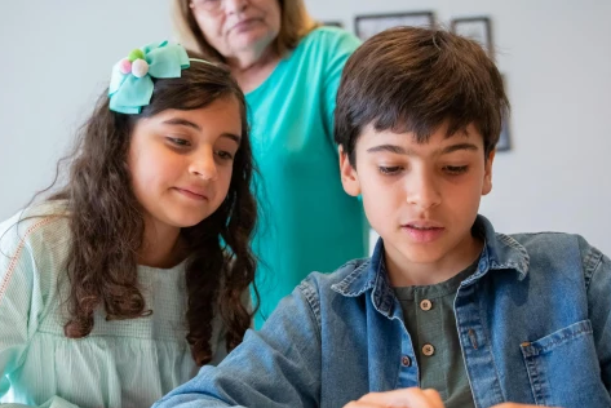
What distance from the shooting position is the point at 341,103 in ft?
3.70

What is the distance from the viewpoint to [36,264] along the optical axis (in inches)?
46.2

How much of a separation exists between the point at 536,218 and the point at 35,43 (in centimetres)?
239

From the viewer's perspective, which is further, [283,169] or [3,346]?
[283,169]

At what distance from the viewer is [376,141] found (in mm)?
1053

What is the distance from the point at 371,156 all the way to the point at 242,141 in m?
0.47

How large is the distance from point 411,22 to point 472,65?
2412 millimetres

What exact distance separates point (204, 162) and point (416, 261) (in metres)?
0.41

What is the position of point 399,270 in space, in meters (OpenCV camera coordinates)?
(0.13, 0.09, 1.08)

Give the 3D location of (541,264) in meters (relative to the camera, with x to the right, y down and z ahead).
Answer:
(0.29, 0.08, 1.02)

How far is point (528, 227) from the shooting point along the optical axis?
3375 millimetres

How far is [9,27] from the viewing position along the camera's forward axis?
3.73m

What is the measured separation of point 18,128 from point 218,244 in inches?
101

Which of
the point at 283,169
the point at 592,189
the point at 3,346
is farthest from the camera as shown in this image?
the point at 592,189

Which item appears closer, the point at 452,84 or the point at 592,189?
the point at 452,84

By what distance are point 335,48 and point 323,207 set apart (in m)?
0.35

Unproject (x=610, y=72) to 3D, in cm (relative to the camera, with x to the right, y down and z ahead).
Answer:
(123, -53, 337)

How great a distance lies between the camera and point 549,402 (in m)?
0.93

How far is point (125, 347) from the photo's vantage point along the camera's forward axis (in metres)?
1.24

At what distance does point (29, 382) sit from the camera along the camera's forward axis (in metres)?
1.22

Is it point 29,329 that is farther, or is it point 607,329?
point 29,329

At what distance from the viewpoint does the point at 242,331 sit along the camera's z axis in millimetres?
1327

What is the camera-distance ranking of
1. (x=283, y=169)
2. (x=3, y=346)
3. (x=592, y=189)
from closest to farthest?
1. (x=3, y=346)
2. (x=283, y=169)
3. (x=592, y=189)
